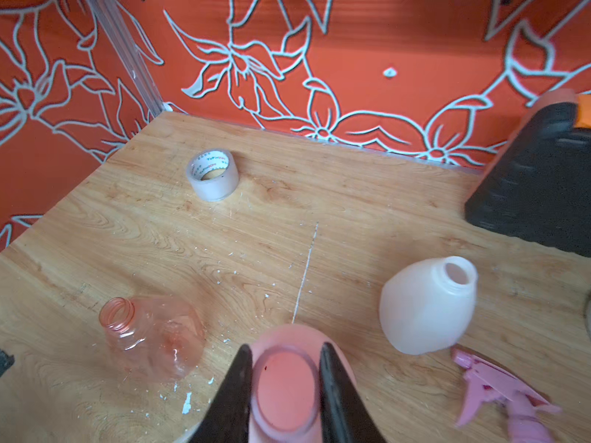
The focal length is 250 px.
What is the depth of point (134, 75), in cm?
64.9
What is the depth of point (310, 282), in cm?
36.3
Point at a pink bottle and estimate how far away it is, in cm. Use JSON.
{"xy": [286, 419], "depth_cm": 7.3}
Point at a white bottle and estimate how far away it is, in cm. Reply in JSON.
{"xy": [429, 296], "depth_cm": 21.8}
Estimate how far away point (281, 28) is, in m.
0.450
